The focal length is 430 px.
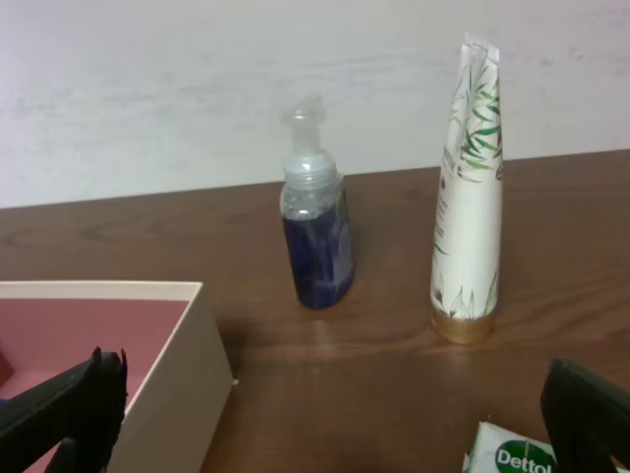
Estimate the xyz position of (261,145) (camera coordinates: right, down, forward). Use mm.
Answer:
(-71, -123, 577)

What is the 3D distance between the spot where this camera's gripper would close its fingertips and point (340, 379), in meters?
0.222

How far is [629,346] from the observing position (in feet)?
0.965

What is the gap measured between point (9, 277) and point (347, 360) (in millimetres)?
401

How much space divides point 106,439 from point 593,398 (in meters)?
0.097

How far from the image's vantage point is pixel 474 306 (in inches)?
11.58

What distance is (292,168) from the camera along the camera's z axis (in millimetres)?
327

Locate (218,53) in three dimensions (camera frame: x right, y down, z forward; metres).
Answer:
(-0.116, -0.221, 0.516)

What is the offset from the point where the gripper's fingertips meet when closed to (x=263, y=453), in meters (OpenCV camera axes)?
(-0.036, 0.100, 0.169)

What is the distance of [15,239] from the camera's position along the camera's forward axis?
22.11 inches

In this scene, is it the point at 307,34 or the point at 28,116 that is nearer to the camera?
the point at 307,34

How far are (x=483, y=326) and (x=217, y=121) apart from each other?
41.7 cm

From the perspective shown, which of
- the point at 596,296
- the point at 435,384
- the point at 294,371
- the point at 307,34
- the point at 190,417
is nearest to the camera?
the point at 190,417

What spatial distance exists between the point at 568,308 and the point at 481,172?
167 mm

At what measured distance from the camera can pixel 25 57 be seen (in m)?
0.528

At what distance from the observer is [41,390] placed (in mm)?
75

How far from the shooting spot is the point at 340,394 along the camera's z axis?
293 mm

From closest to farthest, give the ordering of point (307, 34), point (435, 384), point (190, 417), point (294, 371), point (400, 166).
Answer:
point (190, 417)
point (435, 384)
point (294, 371)
point (307, 34)
point (400, 166)

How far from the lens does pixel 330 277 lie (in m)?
0.359

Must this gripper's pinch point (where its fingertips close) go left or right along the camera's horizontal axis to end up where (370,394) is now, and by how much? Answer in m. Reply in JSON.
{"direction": "right", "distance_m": 0.035}

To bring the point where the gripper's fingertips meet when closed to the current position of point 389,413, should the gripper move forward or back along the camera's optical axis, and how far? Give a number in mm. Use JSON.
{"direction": "forward", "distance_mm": 181}

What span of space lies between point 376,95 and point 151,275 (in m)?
0.342

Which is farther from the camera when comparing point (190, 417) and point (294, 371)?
point (294, 371)

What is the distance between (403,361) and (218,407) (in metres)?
0.134

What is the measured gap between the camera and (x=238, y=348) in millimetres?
345

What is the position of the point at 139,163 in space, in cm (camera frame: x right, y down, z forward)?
(-24.2, -10.1, 59.7)
